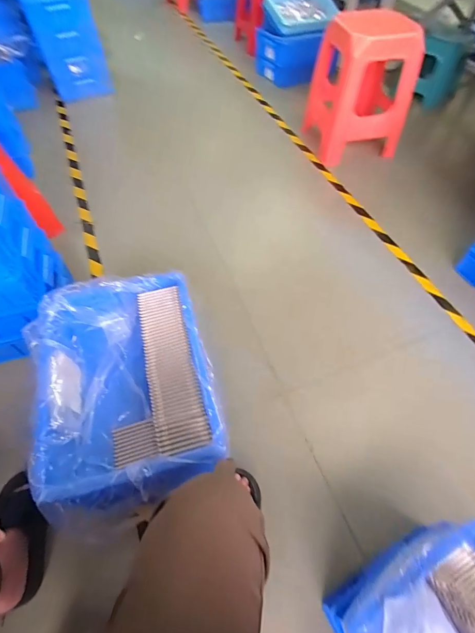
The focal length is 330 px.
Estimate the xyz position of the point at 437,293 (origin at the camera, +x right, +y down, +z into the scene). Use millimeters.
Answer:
(650, -73, 1065)

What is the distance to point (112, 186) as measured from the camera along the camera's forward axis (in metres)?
1.413

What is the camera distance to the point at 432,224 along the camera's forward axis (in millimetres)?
1634

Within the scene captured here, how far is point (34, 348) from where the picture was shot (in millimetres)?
646

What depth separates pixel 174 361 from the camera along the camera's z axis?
2.169 ft

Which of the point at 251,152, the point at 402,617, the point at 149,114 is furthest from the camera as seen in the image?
the point at 251,152

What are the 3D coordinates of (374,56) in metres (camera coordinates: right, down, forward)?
(0.493, -0.936, 1.178)

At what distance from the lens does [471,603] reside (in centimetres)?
52.4

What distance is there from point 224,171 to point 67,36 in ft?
3.431

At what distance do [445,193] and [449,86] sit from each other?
0.542m

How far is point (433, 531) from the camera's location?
60.7 cm

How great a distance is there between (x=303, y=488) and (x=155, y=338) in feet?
1.716

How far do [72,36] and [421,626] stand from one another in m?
2.450

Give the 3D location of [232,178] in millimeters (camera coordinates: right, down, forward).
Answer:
(-32, -956, 2270)

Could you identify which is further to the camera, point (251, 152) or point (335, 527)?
point (251, 152)

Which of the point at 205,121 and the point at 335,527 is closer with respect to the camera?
the point at 335,527

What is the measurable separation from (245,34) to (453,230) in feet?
6.030

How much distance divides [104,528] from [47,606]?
31.7 centimetres

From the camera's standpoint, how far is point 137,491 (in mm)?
527

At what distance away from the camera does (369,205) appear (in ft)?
6.013

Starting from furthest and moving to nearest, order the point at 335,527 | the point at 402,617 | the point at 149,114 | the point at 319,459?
the point at 149,114 > the point at 319,459 > the point at 335,527 > the point at 402,617

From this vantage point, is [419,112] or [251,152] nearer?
[419,112]

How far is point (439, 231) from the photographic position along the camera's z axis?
5.298ft
